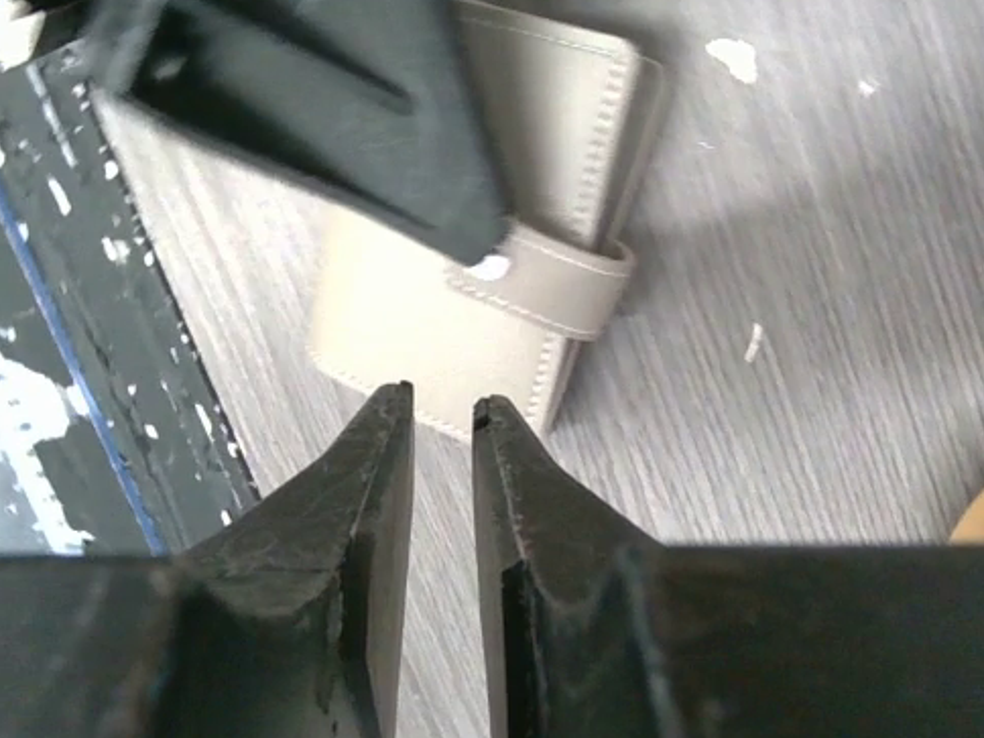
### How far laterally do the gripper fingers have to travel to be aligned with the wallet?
0.3 inches to the right.

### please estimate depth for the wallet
8.4 inches.

